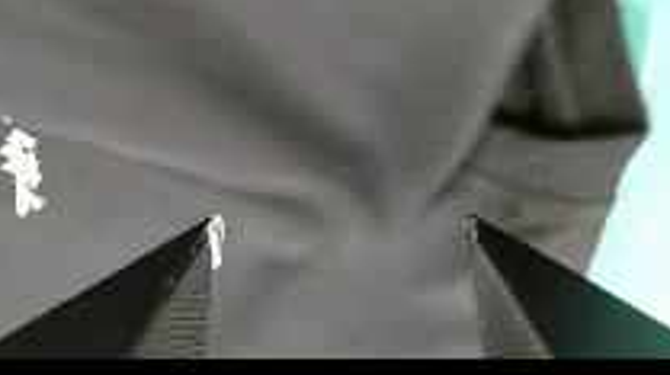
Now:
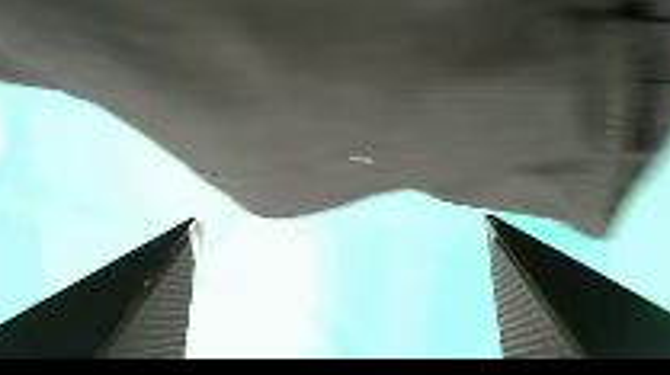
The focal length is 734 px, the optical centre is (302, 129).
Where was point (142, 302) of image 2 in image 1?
on the gripper
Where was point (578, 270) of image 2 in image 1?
on the gripper
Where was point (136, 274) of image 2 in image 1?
on the gripper
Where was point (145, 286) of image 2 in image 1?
on the gripper
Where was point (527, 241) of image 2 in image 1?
on the gripper
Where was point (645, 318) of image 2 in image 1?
on the gripper
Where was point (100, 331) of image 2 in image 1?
on the gripper
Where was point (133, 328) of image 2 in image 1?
on the gripper
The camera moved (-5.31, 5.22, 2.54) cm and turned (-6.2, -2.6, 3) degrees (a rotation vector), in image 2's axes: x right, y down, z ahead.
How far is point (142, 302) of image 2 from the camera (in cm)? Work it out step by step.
Match in image 1: it moves with the camera, so can't triangulate
Estimated depth: about 13.1 cm
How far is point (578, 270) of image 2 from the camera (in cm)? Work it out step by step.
Match in image 1: it moves with the camera, so can't triangulate
Estimated depth: about 13.0 cm
